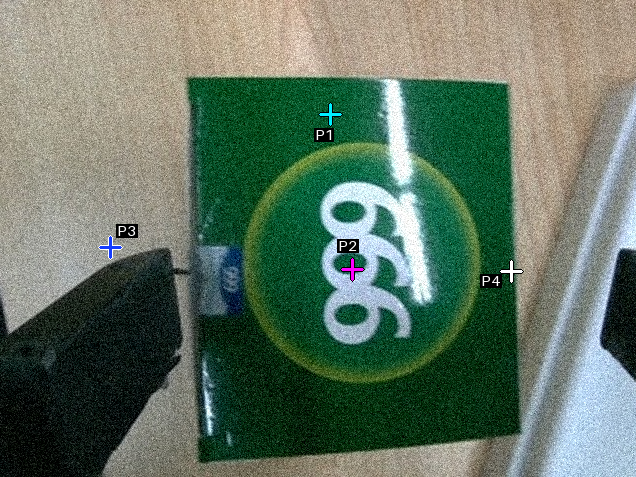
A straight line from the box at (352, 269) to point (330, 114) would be 1.4 in long.
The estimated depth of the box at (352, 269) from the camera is 3.8 in.
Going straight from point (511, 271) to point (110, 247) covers 5.6 in.
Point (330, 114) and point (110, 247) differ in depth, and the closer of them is point (330, 114).
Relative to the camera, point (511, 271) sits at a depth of 3.9 in.
